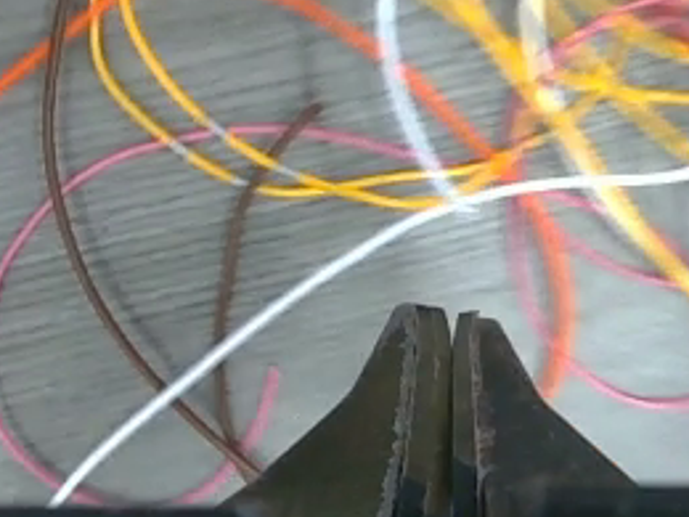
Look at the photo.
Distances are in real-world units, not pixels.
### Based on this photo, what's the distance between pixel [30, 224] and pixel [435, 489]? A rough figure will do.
About 13 centimeters apart.

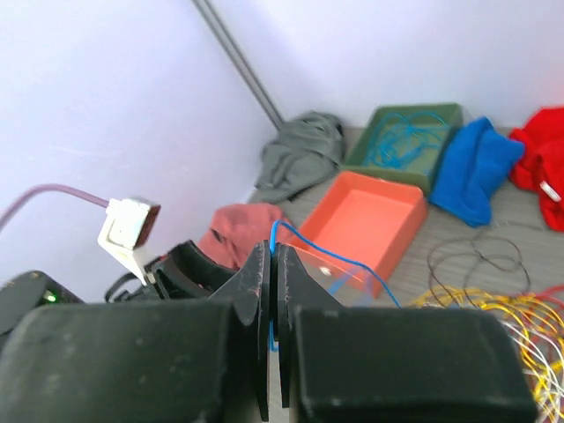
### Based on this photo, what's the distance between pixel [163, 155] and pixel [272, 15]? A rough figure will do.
About 39 centimeters apart.

